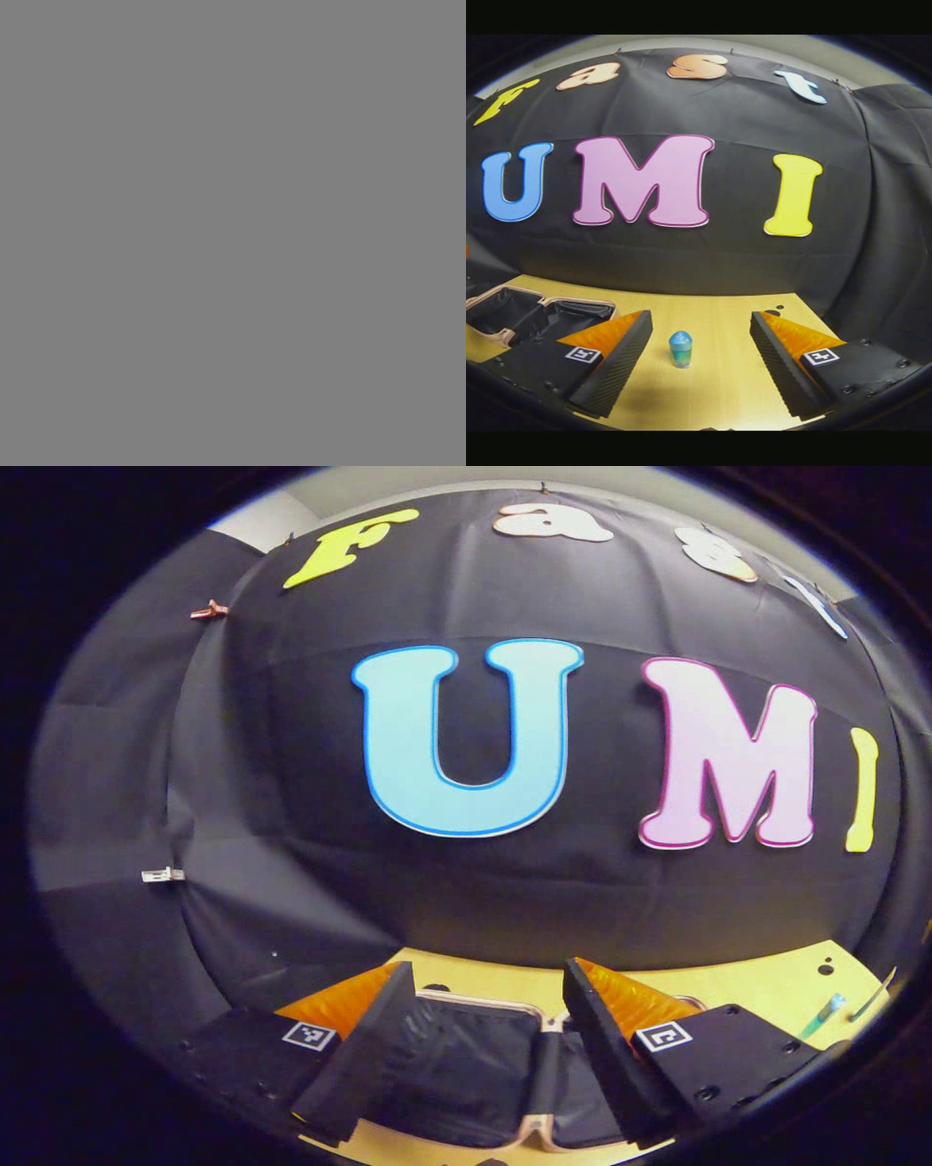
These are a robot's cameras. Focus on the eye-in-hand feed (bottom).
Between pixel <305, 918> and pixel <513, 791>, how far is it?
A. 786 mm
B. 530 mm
B
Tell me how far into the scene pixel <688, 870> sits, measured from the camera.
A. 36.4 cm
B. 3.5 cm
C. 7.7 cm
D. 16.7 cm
A
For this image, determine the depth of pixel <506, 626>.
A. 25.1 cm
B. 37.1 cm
B
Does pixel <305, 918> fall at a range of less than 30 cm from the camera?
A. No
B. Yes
A
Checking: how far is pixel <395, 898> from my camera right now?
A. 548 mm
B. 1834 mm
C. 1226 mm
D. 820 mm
A
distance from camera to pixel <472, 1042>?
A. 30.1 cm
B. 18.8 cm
A
